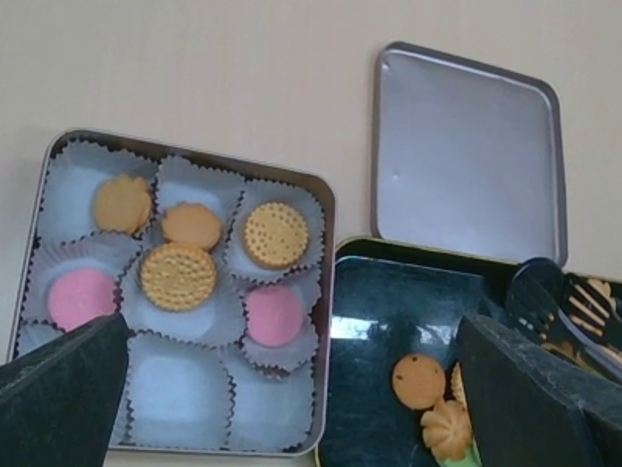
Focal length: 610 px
[request] Is the point at 317,207 nearer than 83 cm to the camera or not?
[reply] Yep
[request] distance camera the point at 273,447
[reply] 38.5 cm
[request] So which is further, the point at 42,334 or the point at 427,160?
[reply] The point at 427,160
[request] The point at 107,38 — depth?
[reply] 43.6 cm
[request] I need to know which of the point at 98,0 and the point at 456,20 is farther from the camera.
[reply] The point at 456,20
[request] Judging from the image, how far is the point at 42,334 from the point at 456,20?
[reply] 43.0 cm
